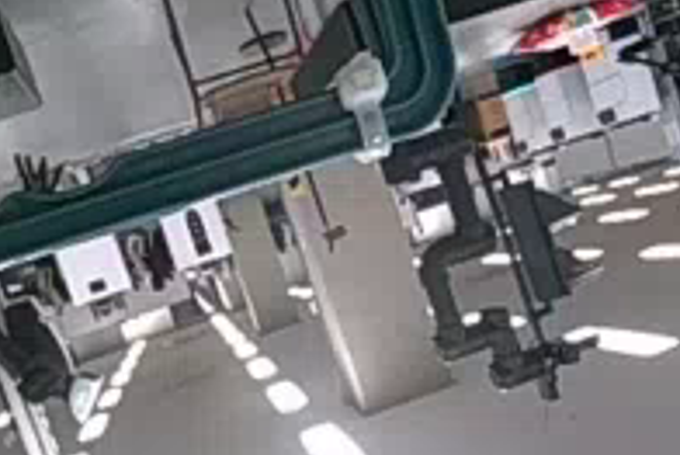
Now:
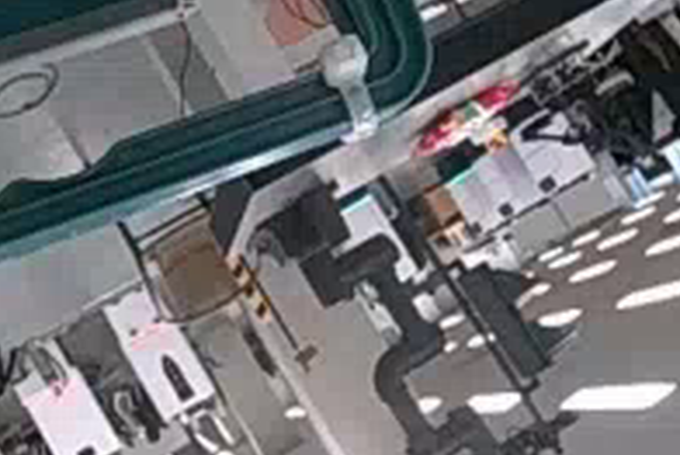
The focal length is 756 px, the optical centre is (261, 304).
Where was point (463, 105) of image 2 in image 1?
[577, 9]
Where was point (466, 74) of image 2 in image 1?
out of view
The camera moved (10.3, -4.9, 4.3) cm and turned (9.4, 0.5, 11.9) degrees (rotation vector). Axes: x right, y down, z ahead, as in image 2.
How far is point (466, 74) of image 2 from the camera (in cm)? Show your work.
In image 1: out of view, so can't triangulate
Depth ≈ 148.1 cm
